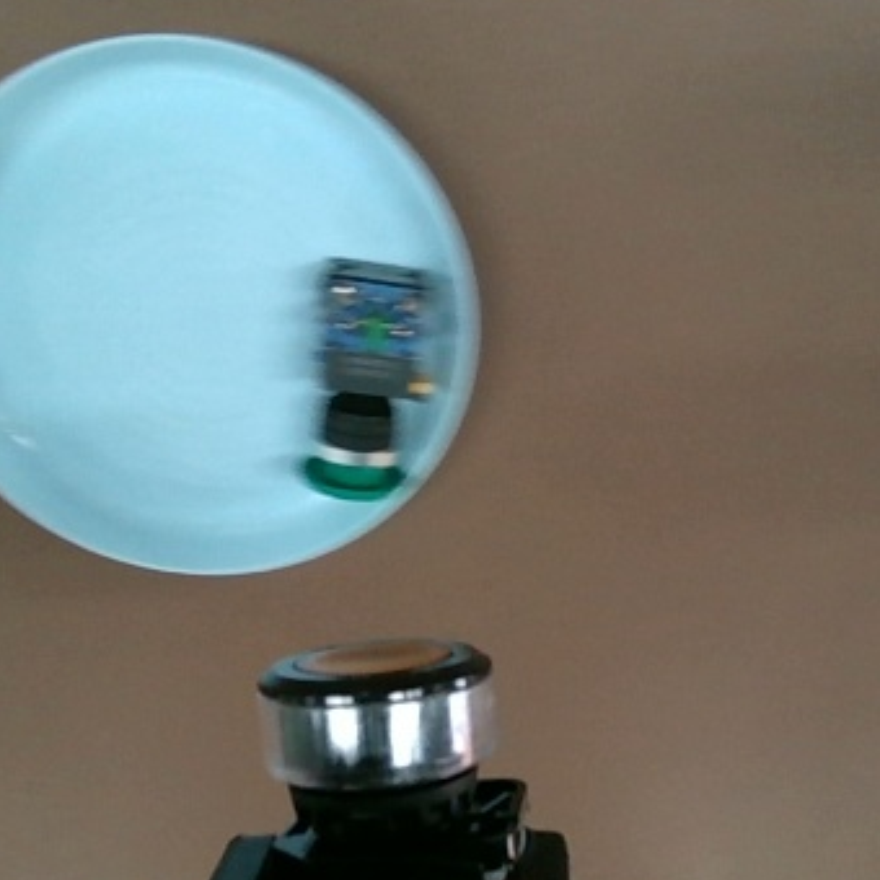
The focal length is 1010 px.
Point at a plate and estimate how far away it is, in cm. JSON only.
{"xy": [125, 226], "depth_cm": 33.1}
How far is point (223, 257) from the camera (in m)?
0.339
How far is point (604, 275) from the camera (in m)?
0.356
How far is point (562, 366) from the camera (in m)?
0.371
